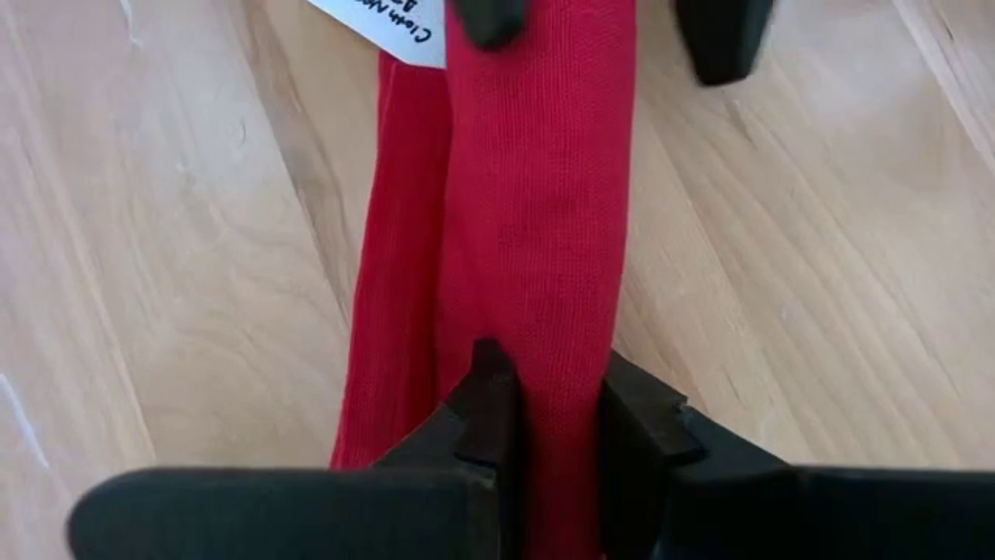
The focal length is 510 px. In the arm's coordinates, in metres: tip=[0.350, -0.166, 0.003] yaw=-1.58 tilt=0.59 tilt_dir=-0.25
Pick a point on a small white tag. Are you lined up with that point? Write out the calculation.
Small white tag: pixel (381, 25)
Where the gripper would land: (548, 373)
Error right in the picture ≈ -0.041 m
Error up in the picture ≈ 0.094 m
Picture right, in the arm's axes = (cos(yaw), sin(yaw)) = (cos(-1.58), sin(-1.58)) = (-0.009, -1.000)
Picture up, in the arm's axes = (-sin(yaw), cos(yaw)) = (1.000, -0.009)
Move = error right × picture right + error up × picture up = -0.041 × (-0.009, -1.000) + 0.094 × (1.000, -0.009) = (0.094, 0.040) m
Target = tip + move = (0.350, -0.166) + (0.094, 0.040) = (0.444, -0.126) m
Length of the move = √(0.094² + 0.040²) = 0.102 m
Lined up (within 0.02 m)? 0.102 ≥ 0.02, so no
